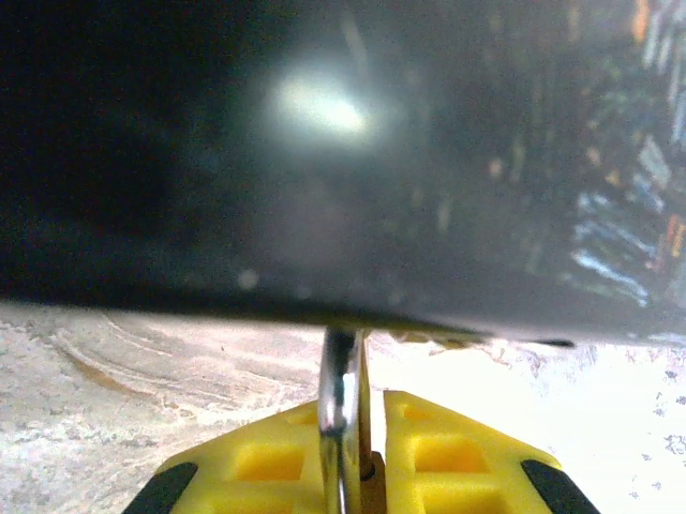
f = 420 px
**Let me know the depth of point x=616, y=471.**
The depth is 44.9 cm.

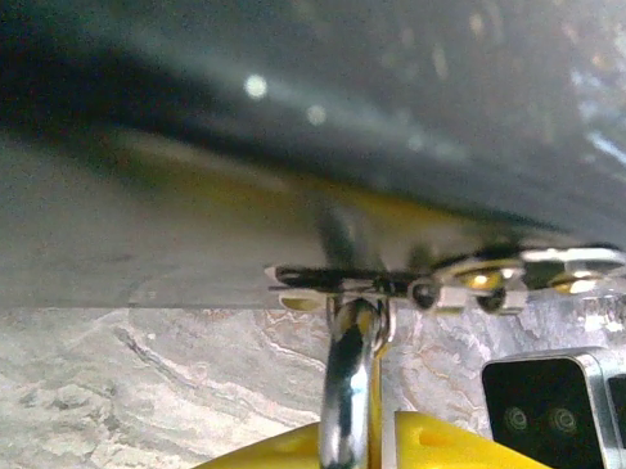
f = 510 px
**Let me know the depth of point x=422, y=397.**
The depth is 20.1 cm.

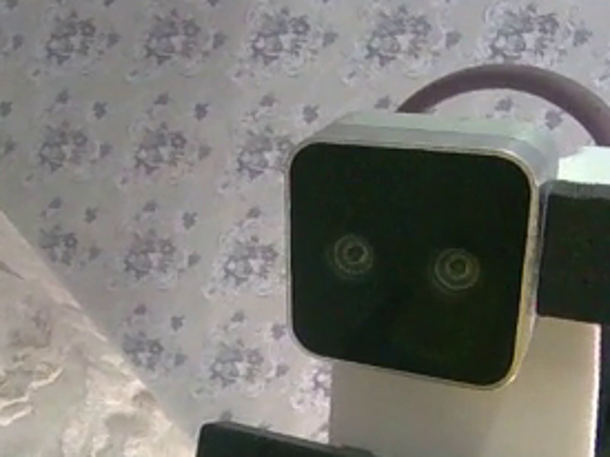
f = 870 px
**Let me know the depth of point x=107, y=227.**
The depth is 72.4 cm.

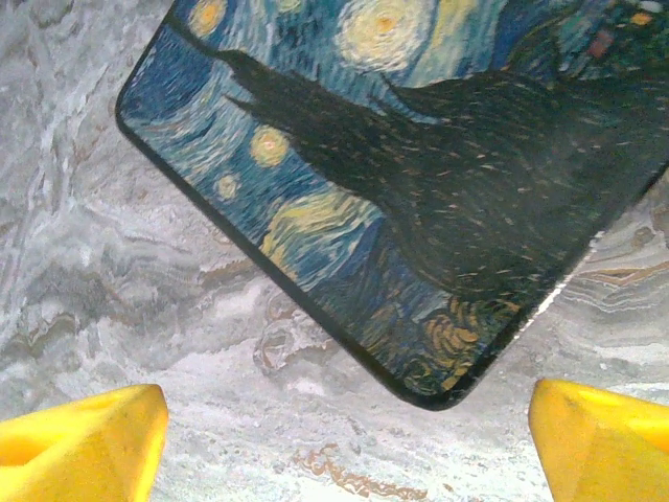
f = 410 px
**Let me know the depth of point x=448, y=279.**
The depth is 11.6 cm.

